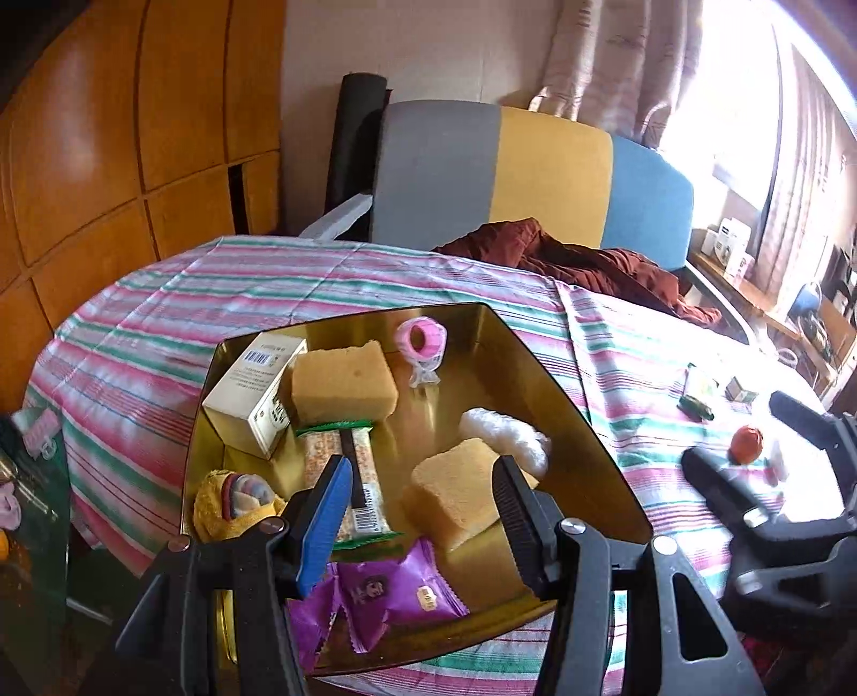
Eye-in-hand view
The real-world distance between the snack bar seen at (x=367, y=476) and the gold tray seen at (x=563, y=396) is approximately 15.8 cm.
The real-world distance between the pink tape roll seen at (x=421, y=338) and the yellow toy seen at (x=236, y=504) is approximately 19.2 cm.
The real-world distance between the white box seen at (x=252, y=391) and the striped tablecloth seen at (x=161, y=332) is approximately 28.8 cm.
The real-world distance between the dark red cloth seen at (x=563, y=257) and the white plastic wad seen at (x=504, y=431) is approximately 54.6 cm.
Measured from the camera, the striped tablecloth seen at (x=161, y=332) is 36.2 cm away.
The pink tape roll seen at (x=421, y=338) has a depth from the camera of 27.8 cm.
